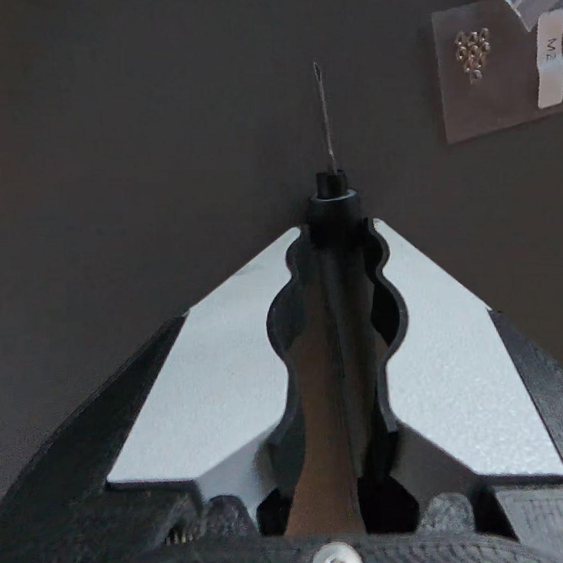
camera to pixel <180, 347> distance pls
No need to be exact. Tell me briefly.
9 cm.
hey which is further back, pixel <162, 25> or pixel <483, 158>
Tell me briefly.
The farther one is pixel <483, 158>.
Which is the more distant of pixel <407, 273> and pixel <233, 192>? Tell me briefly.
It's pixel <233, 192>.
